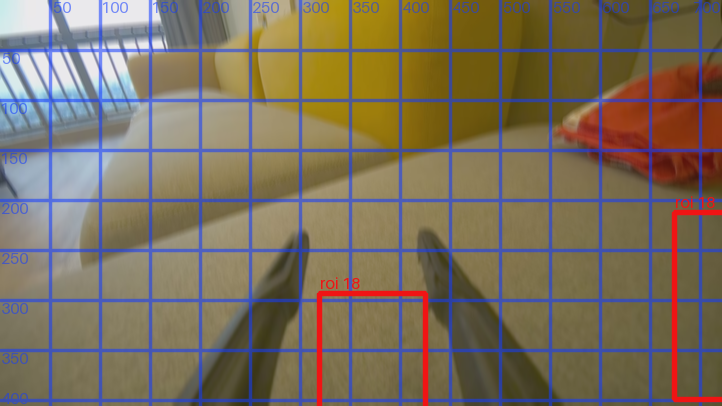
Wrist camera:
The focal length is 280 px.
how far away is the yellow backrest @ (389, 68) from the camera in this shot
The range from the camera to the yellow backrest @ (389, 68) is 53.7 cm.
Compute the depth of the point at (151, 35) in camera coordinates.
The point at (151, 35) has a depth from the camera of 222.1 cm.
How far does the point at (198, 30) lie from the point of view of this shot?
The point at (198, 30) is at a depth of 227.6 cm.
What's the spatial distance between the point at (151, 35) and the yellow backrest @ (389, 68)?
The estimated distance from the yellow backrest @ (389, 68) to the point at (151, 35) is 268.0 cm.
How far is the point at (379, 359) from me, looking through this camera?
The point at (379, 359) sits 13.1 cm from the camera.
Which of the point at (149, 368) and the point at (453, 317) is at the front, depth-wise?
Checking the point at (149, 368) against the point at (453, 317), the one with less depth is the point at (453, 317).
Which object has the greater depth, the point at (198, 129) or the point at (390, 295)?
Ranking the point at (198, 129) and the point at (390, 295) by depth, the farther comes out as the point at (198, 129).
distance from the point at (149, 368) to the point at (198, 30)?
The point at (198, 30) lies at a distance from the point at (149, 368) of about 288.0 cm.
